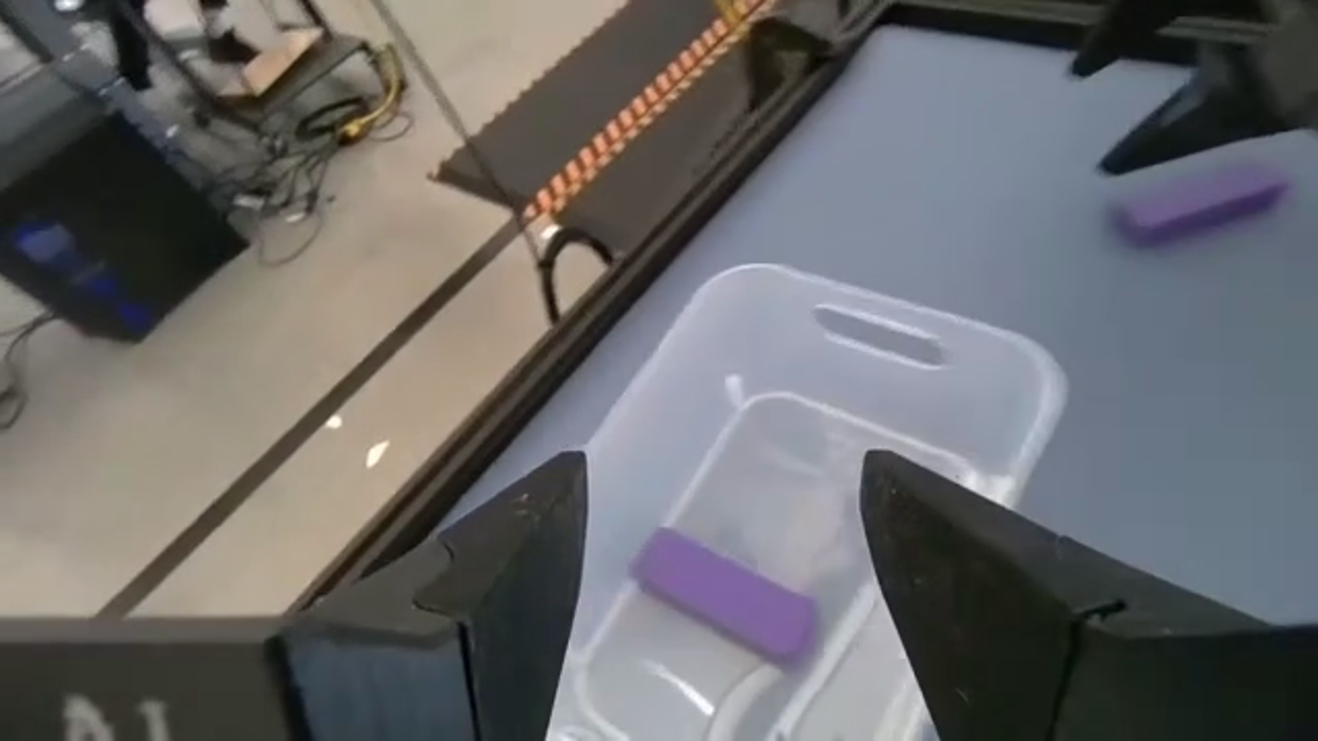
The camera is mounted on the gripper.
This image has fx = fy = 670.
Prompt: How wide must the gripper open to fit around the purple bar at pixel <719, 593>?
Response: 2.7 centimeters.

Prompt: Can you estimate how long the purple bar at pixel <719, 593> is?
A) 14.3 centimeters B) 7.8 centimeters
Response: B)

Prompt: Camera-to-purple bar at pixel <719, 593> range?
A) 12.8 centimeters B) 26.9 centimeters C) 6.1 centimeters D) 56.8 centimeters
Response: B)

